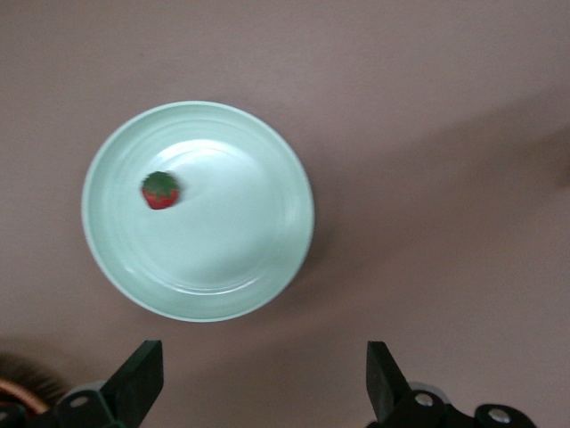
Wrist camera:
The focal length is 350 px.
> How far do you reckon the spot at (52, 224) is from the plate near (236, 235) (meters)?
approx 0.17 metres
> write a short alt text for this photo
a robot gripper's view from above of a strawberry on a mint green plate.
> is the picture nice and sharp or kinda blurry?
a little soft and grainy
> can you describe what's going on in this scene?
a pale mint green plate with a single strawberry on it sits on a plain pinkish-brown surface. two black gripper fingers poke in at the bottom, and part of something round with dark bristles and a copper-coloured edge shows in the lower left corner. a soft shadow stretches across the right side.
> Which has the larger distance to the camera, the spot at (142, 399) or the plate near (236, 235)?
The farther one is the plate near (236, 235).
